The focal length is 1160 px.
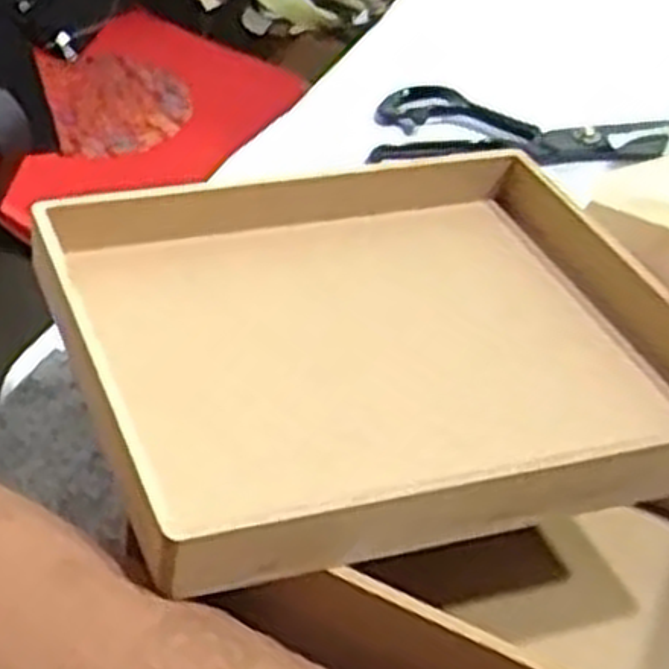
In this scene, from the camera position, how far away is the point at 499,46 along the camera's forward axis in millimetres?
1170

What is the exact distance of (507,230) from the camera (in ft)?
1.688

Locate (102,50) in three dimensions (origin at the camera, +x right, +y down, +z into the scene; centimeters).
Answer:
(-27.2, -33.2, 134.7)

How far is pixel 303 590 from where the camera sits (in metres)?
0.366

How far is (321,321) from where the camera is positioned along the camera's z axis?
1.602 ft

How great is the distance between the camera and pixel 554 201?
0.509m

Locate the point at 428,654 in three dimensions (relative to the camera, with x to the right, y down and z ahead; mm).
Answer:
(28, 98, 360)

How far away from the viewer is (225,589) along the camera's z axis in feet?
1.168

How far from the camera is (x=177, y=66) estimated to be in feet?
4.400

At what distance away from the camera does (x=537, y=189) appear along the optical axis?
1.688ft

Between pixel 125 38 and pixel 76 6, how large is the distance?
126 millimetres

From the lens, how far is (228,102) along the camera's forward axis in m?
1.274

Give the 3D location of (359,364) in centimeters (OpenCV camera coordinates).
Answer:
(0.9, 1.2, 47.7)
